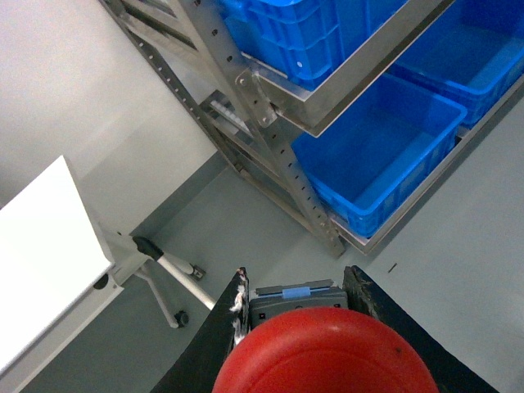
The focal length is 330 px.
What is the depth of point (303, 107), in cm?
53.6
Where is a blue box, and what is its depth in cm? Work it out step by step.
Pixel: (401, 153)
Endpoints: (323, 199), (424, 90)
Apparent size = √((424 − 323)² + (199 − 90)²) = 149 px
Actual size ≈ 42.5 cm
Depth = focal length × actual size ÷ apparent size = 330 × 42.5 ÷ 149 = 94.1 cm
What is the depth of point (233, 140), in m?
1.225
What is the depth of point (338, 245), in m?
1.096
